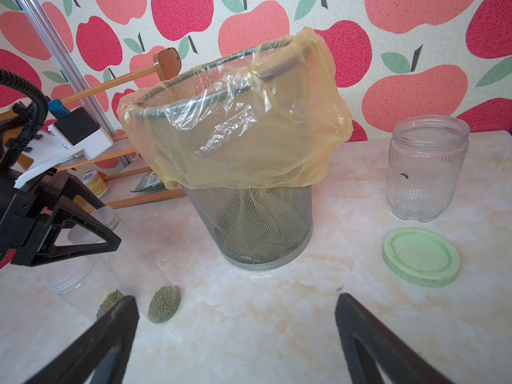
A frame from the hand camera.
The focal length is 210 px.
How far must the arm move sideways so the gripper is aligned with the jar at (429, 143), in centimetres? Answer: 23.7cm right
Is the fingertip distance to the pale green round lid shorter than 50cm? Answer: yes
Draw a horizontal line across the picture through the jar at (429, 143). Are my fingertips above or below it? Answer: below
